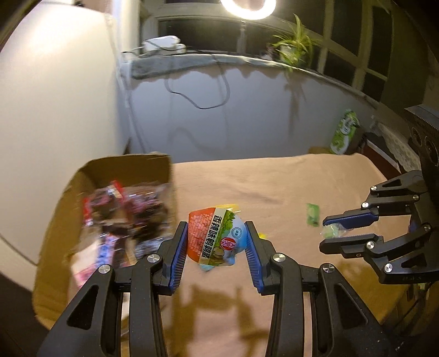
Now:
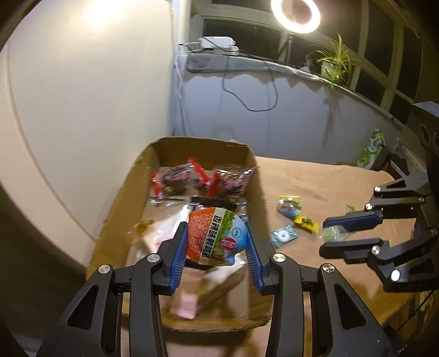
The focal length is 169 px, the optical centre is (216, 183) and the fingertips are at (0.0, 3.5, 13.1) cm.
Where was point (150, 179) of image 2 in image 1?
[83, 205]
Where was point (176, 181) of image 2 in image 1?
[99, 206]
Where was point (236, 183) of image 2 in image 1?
[148, 203]
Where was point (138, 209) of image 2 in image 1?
[73, 236]
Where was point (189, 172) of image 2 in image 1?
[111, 195]
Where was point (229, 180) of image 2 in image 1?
[142, 201]
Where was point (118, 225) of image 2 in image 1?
[53, 253]
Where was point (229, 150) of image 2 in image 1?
[149, 164]
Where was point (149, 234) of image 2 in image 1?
[76, 263]
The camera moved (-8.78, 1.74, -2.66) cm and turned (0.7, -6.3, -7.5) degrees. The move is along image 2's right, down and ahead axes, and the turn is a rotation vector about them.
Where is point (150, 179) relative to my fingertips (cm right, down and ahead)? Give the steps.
In image 1: (83, 205)
Lens distortion: too large to triangulate
Depth ≈ 26.4 cm
Right of the camera ≈ -10.9 cm
Down from the camera ≈ -0.7 cm
Offset = (right, down, depth) - fingertips = (-10.9, -0.7, 26.4) - (0.0, 3.5, 13.1) = (-10.9, -4.2, 13.3) cm
Between the fingers? no
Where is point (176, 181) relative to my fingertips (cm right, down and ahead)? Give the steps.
In image 1: (99, 206)
Lens distortion: too large to triangulate
Depth ≈ 24.0 cm
Right of the camera = (x - centre x) * depth / focal length = (176 - 216) * 24.0 / 169 = -5.7 cm
Down from the camera = (y - centre y) * depth / focal length = (181 - 183) * 24.0 / 169 = -0.3 cm
Offset = (right, down, depth) - fingertips = (-5.7, -0.3, 24.0) - (0.0, 3.5, 13.1) = (-5.7, -3.8, 10.9) cm
Between the fingers? no
